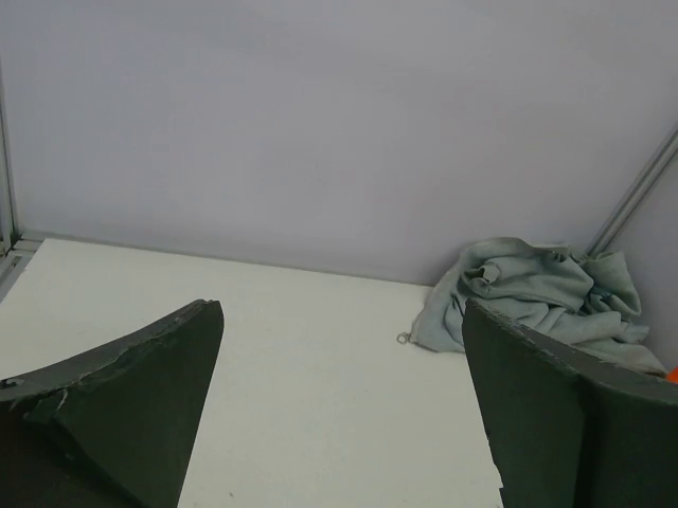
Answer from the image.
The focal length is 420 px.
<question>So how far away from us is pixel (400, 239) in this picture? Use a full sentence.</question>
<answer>The depth at pixel (400, 239) is 85.2 cm.</answer>
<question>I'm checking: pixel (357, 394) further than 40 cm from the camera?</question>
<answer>Yes.</answer>
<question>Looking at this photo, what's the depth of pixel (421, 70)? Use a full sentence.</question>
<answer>The camera is separated from pixel (421, 70) by 66.6 cm.</answer>
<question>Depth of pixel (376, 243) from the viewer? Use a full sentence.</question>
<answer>From the viewpoint of this photo, pixel (376, 243) is 84.6 cm away.</answer>
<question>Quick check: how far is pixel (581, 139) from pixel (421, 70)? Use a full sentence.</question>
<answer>distance from pixel (581, 139) to pixel (421, 70) is roughly 37.8 cm</answer>
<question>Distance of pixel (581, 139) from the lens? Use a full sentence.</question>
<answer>The camera sees pixel (581, 139) at a depth of 80.8 cm.</answer>
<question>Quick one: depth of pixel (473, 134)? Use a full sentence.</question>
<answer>The range from the camera to pixel (473, 134) is 75.2 cm.</answer>
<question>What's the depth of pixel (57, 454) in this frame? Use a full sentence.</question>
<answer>Seen from the camera, pixel (57, 454) lies at a depth of 6.6 cm.</answer>
